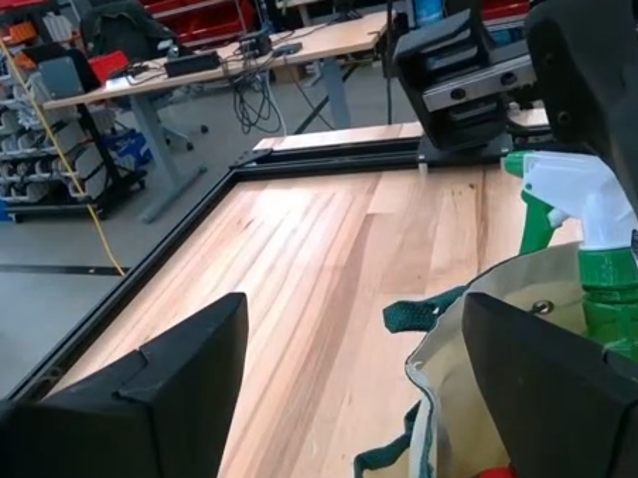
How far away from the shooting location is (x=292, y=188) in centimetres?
68.0

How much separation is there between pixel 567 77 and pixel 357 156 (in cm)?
55.4

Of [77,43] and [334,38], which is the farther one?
[77,43]

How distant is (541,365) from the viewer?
2.99 inches

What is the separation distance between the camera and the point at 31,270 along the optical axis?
2.478 meters

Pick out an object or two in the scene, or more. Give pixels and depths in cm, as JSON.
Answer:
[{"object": "green spray bottle", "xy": [610, 267], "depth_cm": 19.8}]

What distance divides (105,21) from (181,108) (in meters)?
1.273

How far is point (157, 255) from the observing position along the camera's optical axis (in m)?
0.586

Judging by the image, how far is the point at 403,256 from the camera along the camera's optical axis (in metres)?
0.484

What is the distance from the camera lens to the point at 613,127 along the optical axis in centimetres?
12.7

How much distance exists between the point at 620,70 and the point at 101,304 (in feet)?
1.710

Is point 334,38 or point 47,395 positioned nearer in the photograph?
point 47,395

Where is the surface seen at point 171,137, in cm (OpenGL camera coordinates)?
(-113.9, 78.3, -353.0)

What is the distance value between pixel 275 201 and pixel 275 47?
161.6cm

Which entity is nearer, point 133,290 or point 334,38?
point 133,290

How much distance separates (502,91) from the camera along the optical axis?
192 millimetres

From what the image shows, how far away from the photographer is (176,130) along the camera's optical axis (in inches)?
143.52

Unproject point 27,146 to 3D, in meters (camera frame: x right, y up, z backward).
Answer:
(-1.666, 0.530, -2.588)
